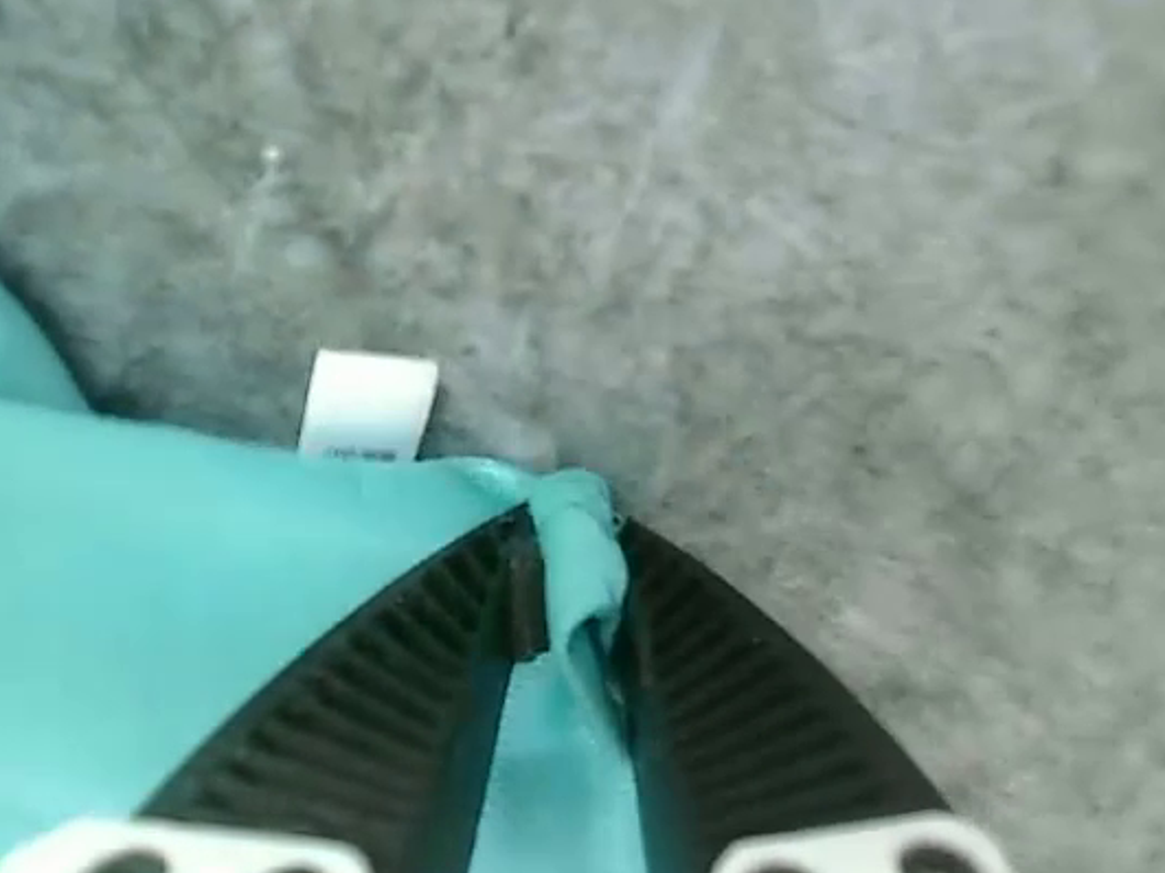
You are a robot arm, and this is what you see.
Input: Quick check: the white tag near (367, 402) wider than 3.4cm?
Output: No
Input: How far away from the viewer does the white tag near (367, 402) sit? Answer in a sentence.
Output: The range from the camera to the white tag near (367, 402) is 0.117m.
